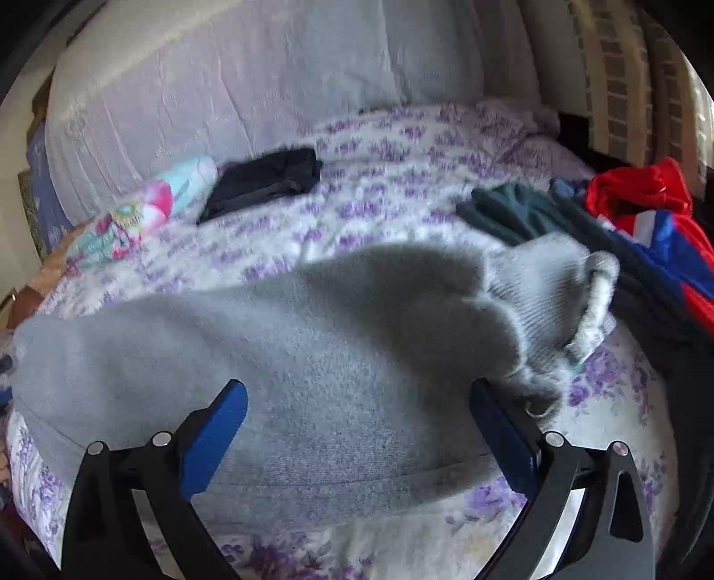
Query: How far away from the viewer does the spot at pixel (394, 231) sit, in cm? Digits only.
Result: 29.7
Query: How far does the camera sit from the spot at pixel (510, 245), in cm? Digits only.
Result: 24.0
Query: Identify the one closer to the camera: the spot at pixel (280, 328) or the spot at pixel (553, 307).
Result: spot at pixel (553, 307)
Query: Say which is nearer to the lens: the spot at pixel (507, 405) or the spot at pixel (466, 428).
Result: spot at pixel (507, 405)
